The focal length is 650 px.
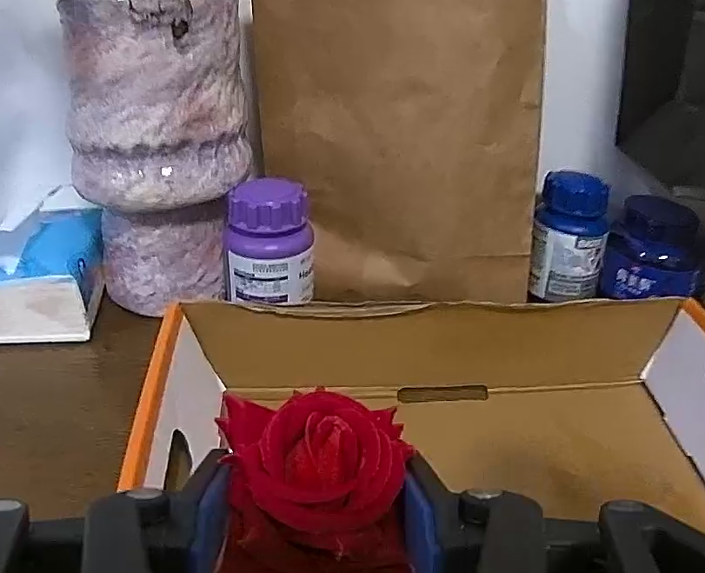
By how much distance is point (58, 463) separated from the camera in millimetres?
338

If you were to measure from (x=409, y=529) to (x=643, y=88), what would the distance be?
1.400 feet

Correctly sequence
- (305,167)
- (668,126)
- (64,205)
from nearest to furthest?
(668,126)
(305,167)
(64,205)

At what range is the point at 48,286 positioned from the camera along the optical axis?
1.372 ft

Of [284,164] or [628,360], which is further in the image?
[284,164]

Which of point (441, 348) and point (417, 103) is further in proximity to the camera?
point (417, 103)

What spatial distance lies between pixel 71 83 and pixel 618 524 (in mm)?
414

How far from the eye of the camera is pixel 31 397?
0.387m

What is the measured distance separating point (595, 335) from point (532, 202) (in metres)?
0.117

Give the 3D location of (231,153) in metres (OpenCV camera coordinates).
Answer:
(-0.083, -0.092, 0.438)

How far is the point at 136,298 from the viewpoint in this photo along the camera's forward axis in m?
0.468

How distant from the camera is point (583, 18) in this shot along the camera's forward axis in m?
0.460

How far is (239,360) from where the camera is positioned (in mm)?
383

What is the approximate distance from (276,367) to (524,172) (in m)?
0.224

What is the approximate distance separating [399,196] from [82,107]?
0.745 ft

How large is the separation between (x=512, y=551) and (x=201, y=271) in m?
0.409

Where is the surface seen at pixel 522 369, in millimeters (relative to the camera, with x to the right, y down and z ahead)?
(109, 52, 403)

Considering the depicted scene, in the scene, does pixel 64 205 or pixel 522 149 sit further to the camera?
pixel 64 205

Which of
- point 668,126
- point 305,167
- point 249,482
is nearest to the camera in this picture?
point 249,482

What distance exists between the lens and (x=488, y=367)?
0.400 meters

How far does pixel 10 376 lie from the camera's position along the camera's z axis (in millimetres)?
404

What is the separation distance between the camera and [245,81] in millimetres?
480

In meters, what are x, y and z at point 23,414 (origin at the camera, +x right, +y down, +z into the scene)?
(-0.210, 0.081, 0.372)
